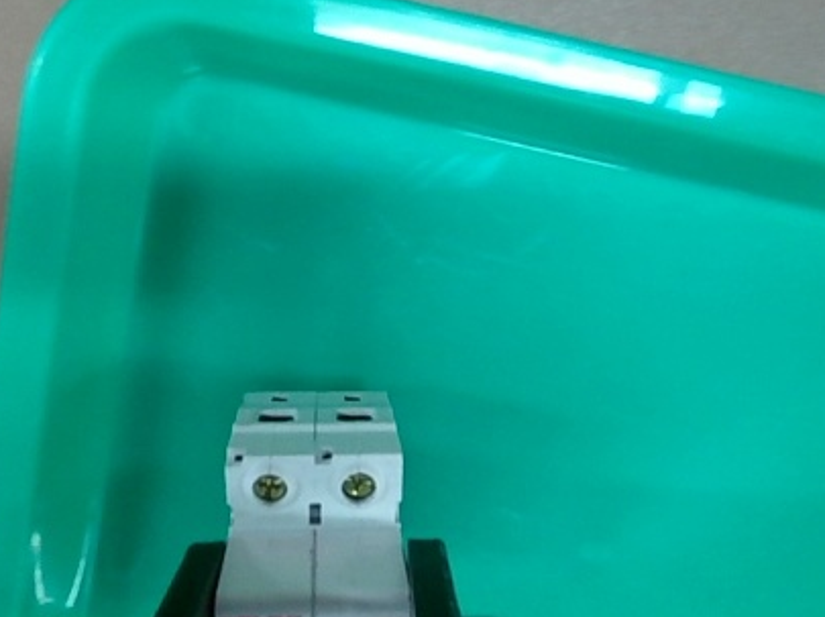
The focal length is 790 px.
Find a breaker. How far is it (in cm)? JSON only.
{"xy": [314, 597], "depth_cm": 14.2}
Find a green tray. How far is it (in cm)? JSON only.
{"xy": [681, 314], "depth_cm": 21.3}
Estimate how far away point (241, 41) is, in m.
0.180
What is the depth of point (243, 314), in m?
0.213
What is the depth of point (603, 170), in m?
0.205
